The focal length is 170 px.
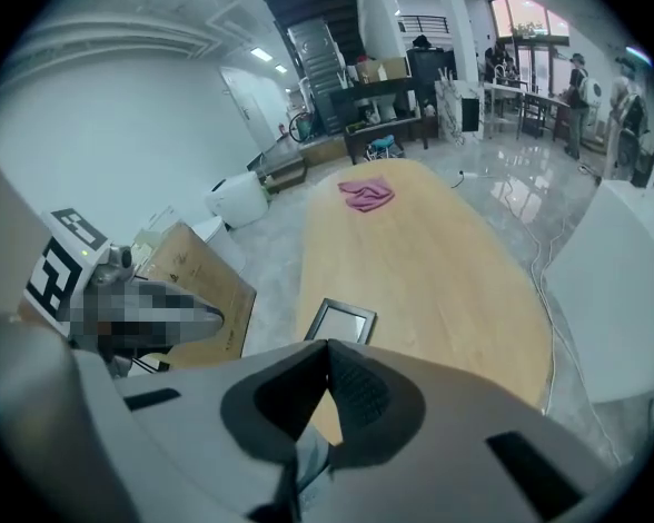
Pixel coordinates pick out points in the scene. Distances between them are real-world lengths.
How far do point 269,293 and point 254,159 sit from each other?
110.57 inches

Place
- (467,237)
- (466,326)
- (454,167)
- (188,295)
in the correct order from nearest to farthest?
(188,295), (466,326), (467,237), (454,167)

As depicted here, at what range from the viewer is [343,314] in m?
0.310

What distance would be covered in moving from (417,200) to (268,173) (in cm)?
231.9

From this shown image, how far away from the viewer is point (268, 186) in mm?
2064

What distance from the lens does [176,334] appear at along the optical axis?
10.9cm

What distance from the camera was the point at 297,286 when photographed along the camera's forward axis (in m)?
1.001

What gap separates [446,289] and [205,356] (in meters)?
0.909

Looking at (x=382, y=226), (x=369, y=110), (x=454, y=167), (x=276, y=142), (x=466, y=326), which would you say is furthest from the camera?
(x=276, y=142)

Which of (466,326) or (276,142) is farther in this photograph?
(276,142)

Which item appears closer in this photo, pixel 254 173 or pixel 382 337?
pixel 382 337

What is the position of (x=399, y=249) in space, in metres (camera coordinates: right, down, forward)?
(0.167, -0.027, 0.367)

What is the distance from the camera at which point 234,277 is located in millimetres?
877

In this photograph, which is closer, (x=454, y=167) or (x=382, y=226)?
(x=382, y=226)

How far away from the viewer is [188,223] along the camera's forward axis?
1339 mm

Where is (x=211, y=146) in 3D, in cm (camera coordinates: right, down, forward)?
(-151.8, -152.1, 169.3)

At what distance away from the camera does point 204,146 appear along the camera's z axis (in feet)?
5.122

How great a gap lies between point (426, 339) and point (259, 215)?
1.887 m

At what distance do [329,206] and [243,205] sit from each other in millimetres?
1406

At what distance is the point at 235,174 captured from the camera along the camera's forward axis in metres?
2.129

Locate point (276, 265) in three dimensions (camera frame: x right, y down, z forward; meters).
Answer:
(-0.367, 0.028, 1.185)

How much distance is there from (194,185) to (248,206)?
2.223 feet

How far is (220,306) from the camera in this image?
2.389 feet
